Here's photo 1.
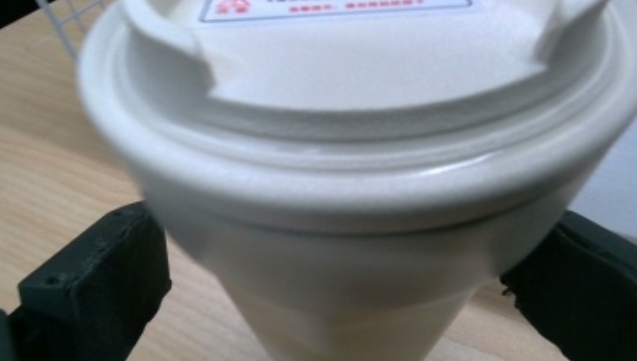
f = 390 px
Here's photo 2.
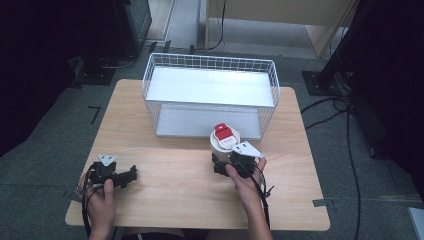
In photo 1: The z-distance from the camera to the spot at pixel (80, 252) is 6.7 centimetres.
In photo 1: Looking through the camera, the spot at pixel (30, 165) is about 25.8 centimetres away.
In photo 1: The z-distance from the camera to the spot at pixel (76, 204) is 23.1 centimetres.
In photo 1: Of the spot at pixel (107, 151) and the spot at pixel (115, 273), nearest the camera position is the spot at pixel (115, 273).
